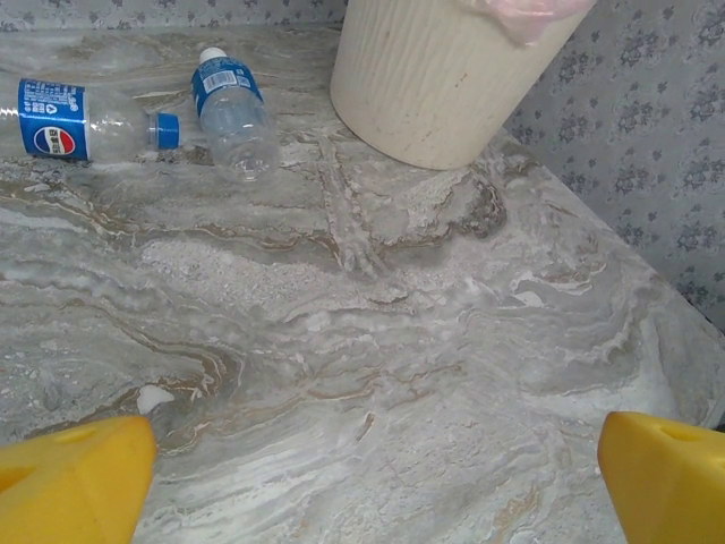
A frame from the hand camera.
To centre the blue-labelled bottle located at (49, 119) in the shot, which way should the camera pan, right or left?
left
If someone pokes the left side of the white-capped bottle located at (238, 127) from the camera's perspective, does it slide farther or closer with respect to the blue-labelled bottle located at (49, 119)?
farther
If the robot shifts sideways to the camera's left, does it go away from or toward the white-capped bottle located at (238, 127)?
toward
